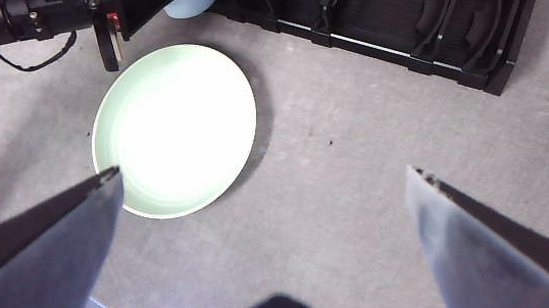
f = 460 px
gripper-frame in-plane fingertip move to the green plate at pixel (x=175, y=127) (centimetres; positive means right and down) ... -11.6, 16.5
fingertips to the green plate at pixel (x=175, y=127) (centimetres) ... 42.5
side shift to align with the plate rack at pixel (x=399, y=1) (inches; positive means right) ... 5.5
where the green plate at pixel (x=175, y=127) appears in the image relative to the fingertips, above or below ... above
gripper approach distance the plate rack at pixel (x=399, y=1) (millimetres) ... 396
